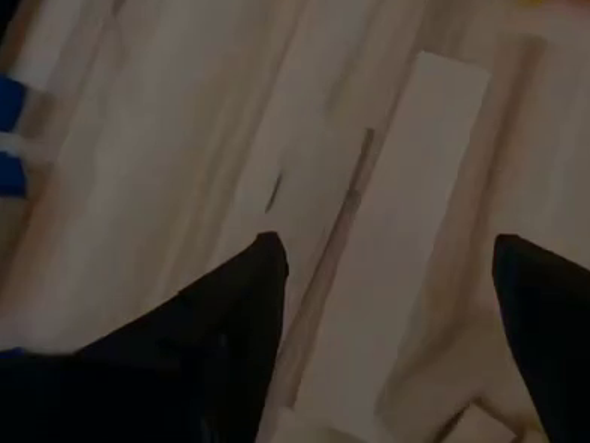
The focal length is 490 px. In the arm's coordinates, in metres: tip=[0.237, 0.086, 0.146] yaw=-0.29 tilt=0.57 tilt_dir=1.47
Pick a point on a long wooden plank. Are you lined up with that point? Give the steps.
Long wooden plank: pixel (398, 223)
Where the gripper would land: (409, 271)
Error right in the image ≈ -0.005 m
Error up in the image ≈ 0.025 m
Image right, in the arm's axes = (cos(yaw), sin(yaw)) = (cos(-0.29), sin(-0.29)) = (0.958, -0.286)
Image up, in the arm's axes = (-sin(yaw), cos(yaw)) = (0.286, 0.958)
Move = error right · image right + error up · image up = -0.005 · (0.958, -0.286) + 0.025 · (0.286, 0.958) = (0.002, 0.025) m
Goal = tip + move = (0.237, 0.086) + (0.002, 0.025) = (0.239, 0.111) m
Length of the move = √(0.002² + 0.025²) = 0.025 m
Lined up (within 0.02 m)? 0.025 ≥ 0.02, so no
